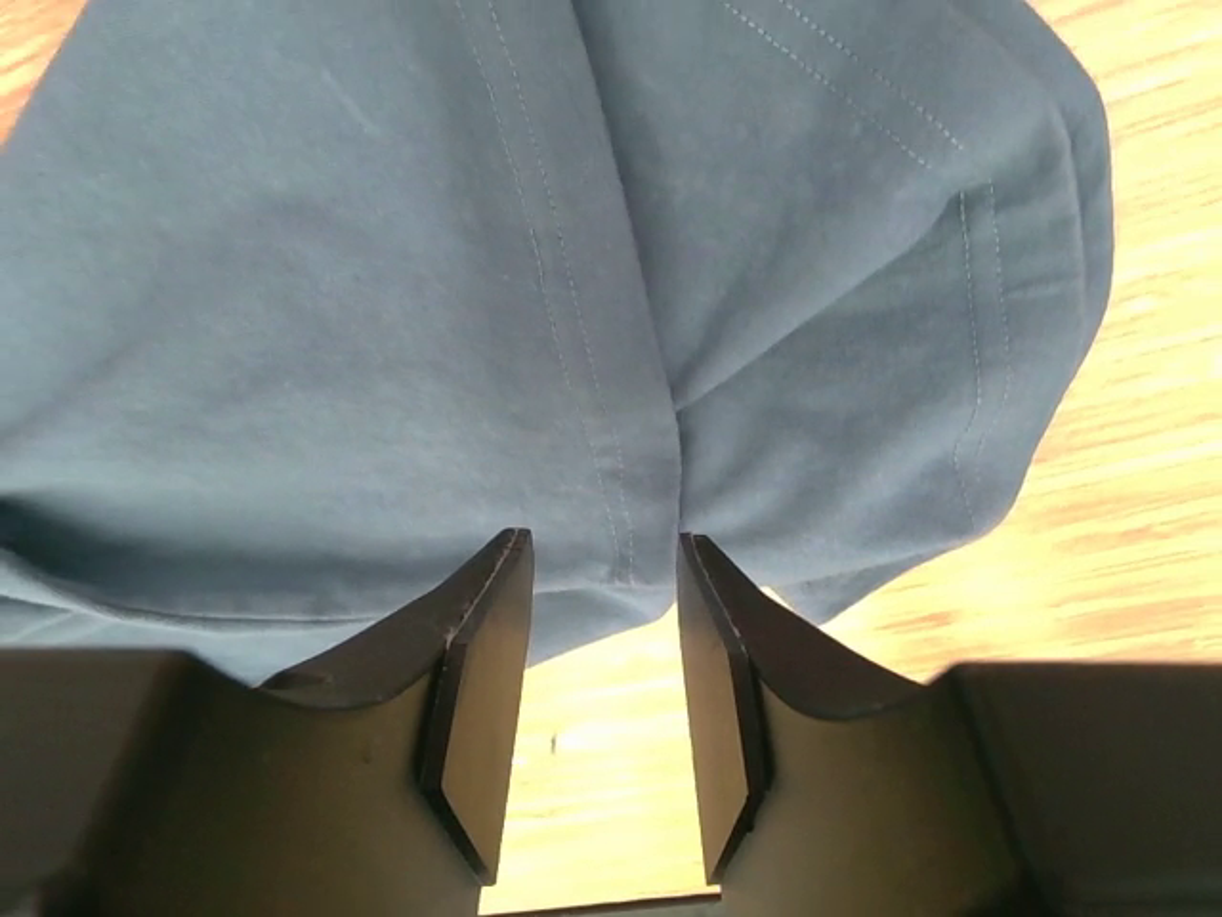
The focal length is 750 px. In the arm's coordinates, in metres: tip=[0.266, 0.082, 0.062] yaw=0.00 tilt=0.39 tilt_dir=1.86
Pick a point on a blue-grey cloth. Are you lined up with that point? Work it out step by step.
Blue-grey cloth: at (379, 285)
Spot straight below the gripper: (624, 441)
Gap right in the image ≈ -0.059 m
Gap up in the image ≈ 0.037 m
Image right, in the arm's axes = (cos(yaw), sin(yaw)) = (cos(0.00), sin(0.00)) = (1.000, 0.000)
Image up, in the arm's axes = (-sin(yaw), cos(yaw)) = (0.000, 1.000)
Move = gap right × image right + gap up × image up = -0.059 × (1.000, 0.000) + 0.037 × (0.000, 1.000) = (-0.059, 0.037) m
Goal = tip + move = (0.266, 0.082) + (-0.059, 0.037) = (0.207, 0.119) m
Distance to move = √((-0.059)² + 0.037²) = 0.070 m
Lined up (within 0.02 m)? 0.070 ≥ 0.02, so no
